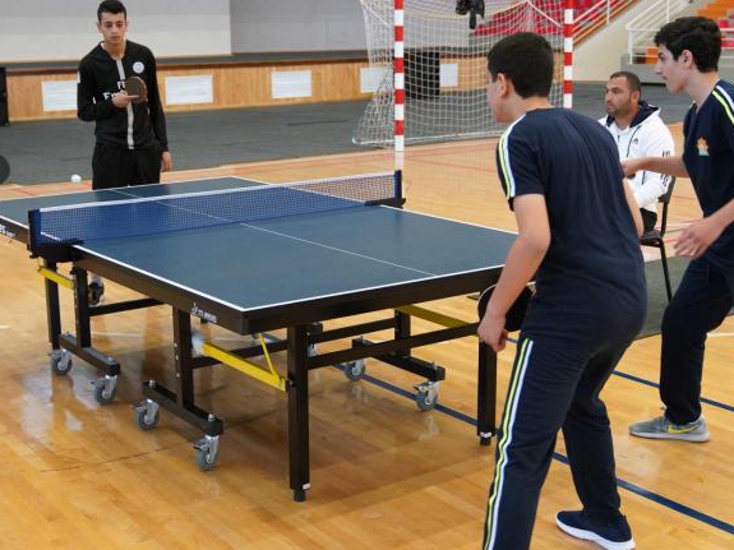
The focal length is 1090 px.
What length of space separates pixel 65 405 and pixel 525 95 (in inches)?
117

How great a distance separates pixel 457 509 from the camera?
3.92 metres

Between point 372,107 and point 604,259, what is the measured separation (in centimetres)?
1567

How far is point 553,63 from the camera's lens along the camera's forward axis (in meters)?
2.89

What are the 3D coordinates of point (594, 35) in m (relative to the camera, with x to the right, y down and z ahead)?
(5.12, -5.41, 24.81)

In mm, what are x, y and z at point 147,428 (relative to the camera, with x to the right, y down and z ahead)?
(-941, 657, 4670)

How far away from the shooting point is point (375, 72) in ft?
68.7

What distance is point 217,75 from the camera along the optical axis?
19.4 m

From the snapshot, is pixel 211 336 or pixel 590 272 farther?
pixel 211 336

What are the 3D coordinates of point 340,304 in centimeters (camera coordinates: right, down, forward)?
(-9, 10, 374)

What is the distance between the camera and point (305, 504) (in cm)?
396

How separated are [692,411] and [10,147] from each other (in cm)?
1150

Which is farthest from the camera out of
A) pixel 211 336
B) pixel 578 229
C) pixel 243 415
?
pixel 211 336

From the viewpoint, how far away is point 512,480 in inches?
114

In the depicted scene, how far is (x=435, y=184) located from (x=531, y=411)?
8.48m

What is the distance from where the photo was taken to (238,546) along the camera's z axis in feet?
11.8

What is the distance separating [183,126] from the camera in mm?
16504

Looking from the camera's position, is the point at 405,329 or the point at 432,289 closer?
the point at 432,289

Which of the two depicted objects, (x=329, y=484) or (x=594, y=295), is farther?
(x=329, y=484)

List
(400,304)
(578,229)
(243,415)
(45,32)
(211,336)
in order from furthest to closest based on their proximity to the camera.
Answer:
(45,32) > (211,336) > (243,415) > (400,304) > (578,229)

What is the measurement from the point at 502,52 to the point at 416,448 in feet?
6.80

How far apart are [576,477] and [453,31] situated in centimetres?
2068

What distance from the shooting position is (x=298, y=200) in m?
5.65
